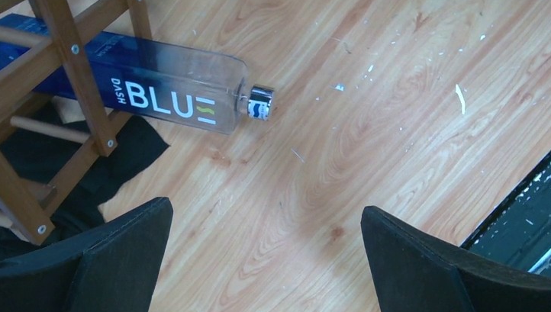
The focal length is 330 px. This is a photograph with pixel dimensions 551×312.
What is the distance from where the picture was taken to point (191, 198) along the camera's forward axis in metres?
0.415

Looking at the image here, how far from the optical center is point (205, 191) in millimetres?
413

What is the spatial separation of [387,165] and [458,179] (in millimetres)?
81

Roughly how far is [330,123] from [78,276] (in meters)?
0.347

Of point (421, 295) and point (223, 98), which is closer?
point (421, 295)

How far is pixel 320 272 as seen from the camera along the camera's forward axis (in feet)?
1.308

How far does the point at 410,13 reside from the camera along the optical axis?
386 mm

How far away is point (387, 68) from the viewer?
1.275 feet

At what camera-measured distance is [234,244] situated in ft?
1.345

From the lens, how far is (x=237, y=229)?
0.409 m

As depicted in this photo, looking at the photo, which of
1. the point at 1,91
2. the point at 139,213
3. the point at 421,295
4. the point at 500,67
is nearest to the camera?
the point at 421,295

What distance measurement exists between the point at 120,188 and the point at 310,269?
0.873 feet

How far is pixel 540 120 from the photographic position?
0.371m

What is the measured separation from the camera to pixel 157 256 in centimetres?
13.1

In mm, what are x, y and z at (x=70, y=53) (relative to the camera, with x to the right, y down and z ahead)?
(-152, -77, 241)

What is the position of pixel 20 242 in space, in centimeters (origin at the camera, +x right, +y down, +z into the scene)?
(-32.1, 10.9, 39.7)

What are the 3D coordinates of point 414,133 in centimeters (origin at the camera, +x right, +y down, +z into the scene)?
(16.1, -2.6, 38.6)

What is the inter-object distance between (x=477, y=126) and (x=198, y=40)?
346mm

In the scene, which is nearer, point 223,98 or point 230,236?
point 223,98

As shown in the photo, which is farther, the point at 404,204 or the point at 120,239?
the point at 404,204

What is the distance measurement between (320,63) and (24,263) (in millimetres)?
368

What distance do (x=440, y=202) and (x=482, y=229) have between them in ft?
0.189

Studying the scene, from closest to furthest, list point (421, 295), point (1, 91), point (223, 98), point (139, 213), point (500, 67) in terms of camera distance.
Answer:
point (421, 295), point (139, 213), point (1, 91), point (223, 98), point (500, 67)
